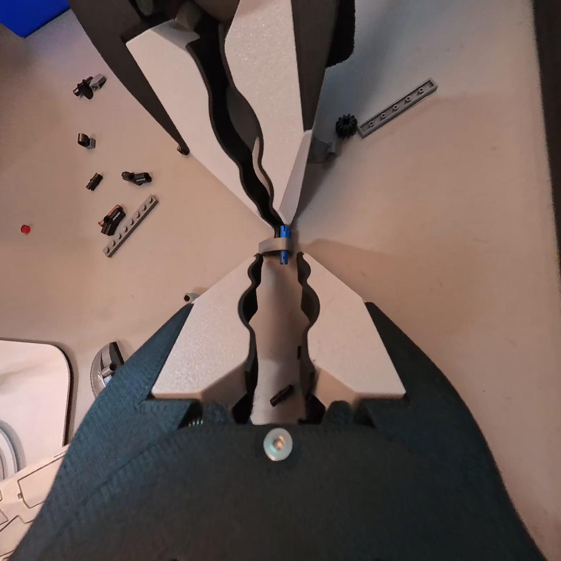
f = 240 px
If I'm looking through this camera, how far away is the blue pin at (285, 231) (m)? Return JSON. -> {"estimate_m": 0.149}
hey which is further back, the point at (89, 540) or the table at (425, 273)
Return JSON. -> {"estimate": "table at (425, 273)"}
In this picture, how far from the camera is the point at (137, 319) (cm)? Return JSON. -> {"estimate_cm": 18.6}
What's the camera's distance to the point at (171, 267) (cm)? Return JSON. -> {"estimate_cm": 18.2}
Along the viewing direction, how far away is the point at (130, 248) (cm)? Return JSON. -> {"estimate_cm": 19.4}
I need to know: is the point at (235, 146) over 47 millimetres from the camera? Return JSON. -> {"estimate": true}
